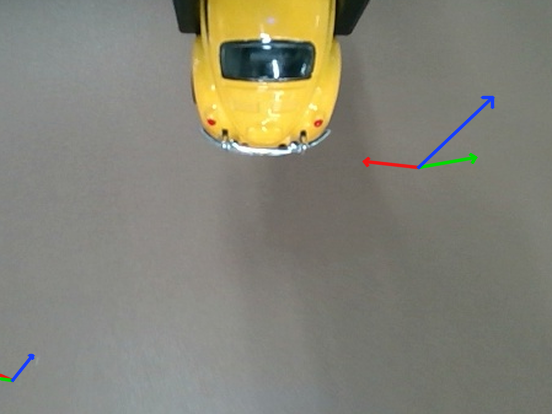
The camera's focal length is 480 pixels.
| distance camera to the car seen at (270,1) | 12.8 centimetres |
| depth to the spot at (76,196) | 22.2 centimetres |
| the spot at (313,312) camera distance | 23.0 centimetres |
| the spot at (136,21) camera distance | 22.9 centimetres |
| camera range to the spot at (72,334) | 21.9 centimetres |
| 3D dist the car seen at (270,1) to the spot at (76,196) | 14.3 centimetres |
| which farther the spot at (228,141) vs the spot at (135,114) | the spot at (135,114) |
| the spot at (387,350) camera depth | 23.3 centimetres |
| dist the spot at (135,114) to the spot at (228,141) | 9.3 centimetres |
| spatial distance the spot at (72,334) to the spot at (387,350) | 14.8 centimetres |
